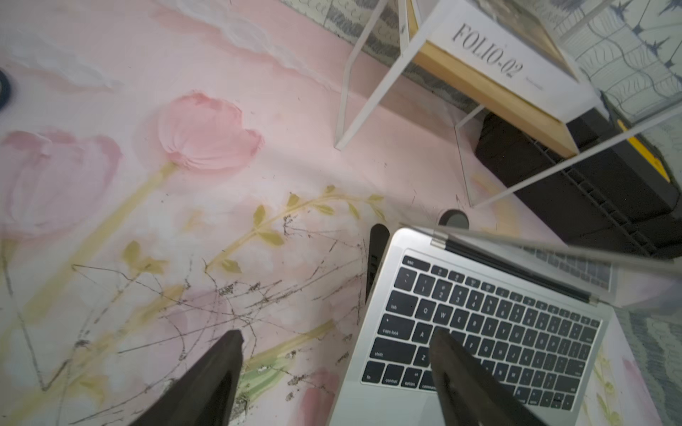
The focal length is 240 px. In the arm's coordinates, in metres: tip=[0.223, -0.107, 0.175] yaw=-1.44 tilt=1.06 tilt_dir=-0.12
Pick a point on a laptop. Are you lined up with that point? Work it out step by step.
Laptop: at (522, 299)
Spot straight below the gripper: (266, 351)
Error right in the picture: about 0.214 m
Error up in the picture: about 0.040 m
Picture right, in the arm's axes = (cos(yaw), sin(yaw)) = (cos(-1.44), sin(-1.44)) = (0.130, -0.991)
Picture up, in the arm's axes = (-sin(yaw), cos(yaw)) = (0.991, 0.130)
Move = error right * picture right + error up * picture up = 0.214 * (0.130, -0.991) + 0.040 * (0.991, 0.130) = (0.067, -0.207) m
New position = tip + move = (0.223, -0.107) + (0.067, -0.207) = (0.290, -0.314) m
Length of the move = sqrt(0.067^2 + (-0.207)^2) = 0.218 m
Lined up (within 0.02 m)? 0.218 >= 0.02, so no
